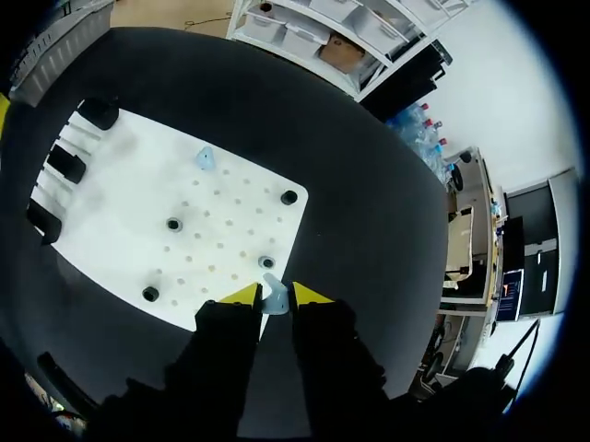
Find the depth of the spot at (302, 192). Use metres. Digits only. 0.186
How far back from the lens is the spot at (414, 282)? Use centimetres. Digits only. 24.8
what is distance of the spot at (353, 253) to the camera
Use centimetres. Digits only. 20.6
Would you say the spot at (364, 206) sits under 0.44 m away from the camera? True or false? True
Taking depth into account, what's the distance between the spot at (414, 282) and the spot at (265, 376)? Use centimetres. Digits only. 25.5
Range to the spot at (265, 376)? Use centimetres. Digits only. 14.6
